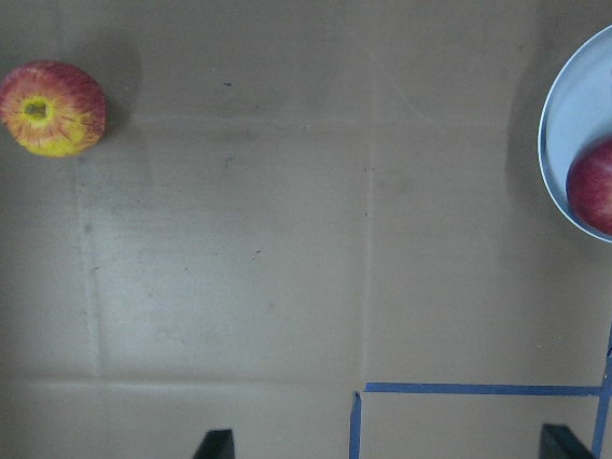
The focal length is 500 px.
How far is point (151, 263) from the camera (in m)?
0.441
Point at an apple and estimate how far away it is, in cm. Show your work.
Location: (51, 101)
Opposite edges: (52, 60), (52, 156)
Size in the image = 156 - 60 = 96 px
Physical size ~ 6.8 cm
Distance = focal length * physical size / size in the image = 500 * 6.8 / 96 = 35.4 cm
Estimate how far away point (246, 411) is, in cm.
47.6
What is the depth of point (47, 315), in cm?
45.0
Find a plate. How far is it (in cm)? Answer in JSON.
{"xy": [585, 108], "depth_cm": 40.8}
